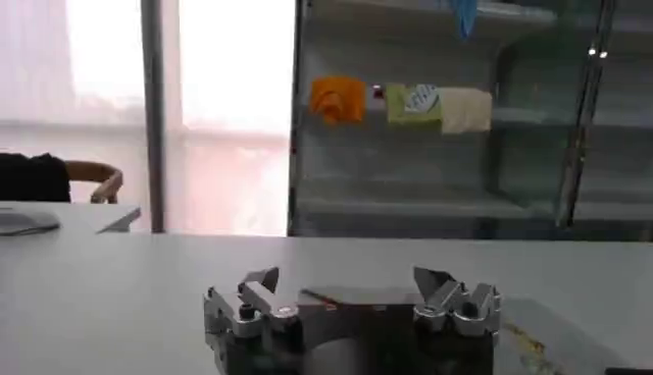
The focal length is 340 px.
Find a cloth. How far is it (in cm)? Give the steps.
Position in the image: (339, 92)
Edges: (310, 100), (364, 100)
Size in the image = 364 - 310 = 54 px
True size ≈ 18.2 cm
Depth = focal length × true size / size in the image = 340 × 18.2 / 54 = 114.6 cm
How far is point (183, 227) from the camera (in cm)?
177.9
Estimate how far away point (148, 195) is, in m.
1.736
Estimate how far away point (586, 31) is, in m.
1.099
